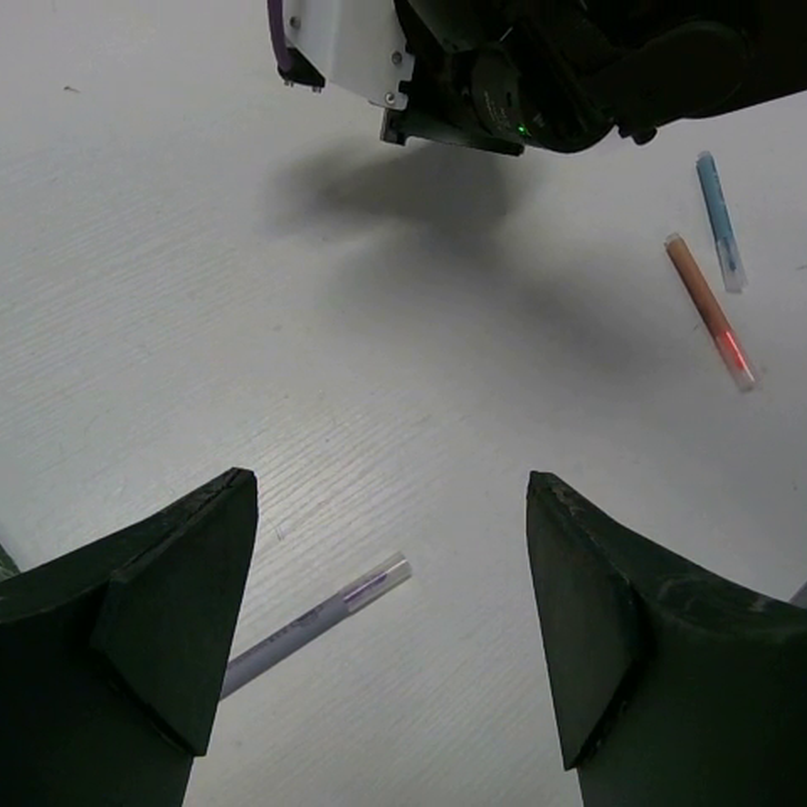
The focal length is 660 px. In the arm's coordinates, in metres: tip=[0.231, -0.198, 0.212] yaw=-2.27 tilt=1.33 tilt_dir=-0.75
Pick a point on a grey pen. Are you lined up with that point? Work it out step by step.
Grey pen: pixel (379, 580)
Going straight down, the gripper lands at: (327, 612)
Error right in the image: about 0.026 m
Error up in the image: about 0.016 m
Image right, in the arm's axes = (cos(yaw), sin(yaw)) = (cos(-2.27), sin(-2.27)) = (-0.644, -0.765)
Image up, in the arm's axes = (-sin(yaw), cos(yaw)) = (0.765, -0.644)
Move = error right * image right + error up * image up = 0.026 * (-0.644, -0.765) + 0.016 * (0.765, -0.644) = (-0.005, -0.030) m
Target = tip + move = (0.231, -0.198) + (-0.005, -0.030) = (0.226, -0.228) m
Length of the move = sqrt((-0.005)^2 + (-0.030)^2) = 0.030 m
Lined up (within 0.02 m)? 0.030 >= 0.02, so no
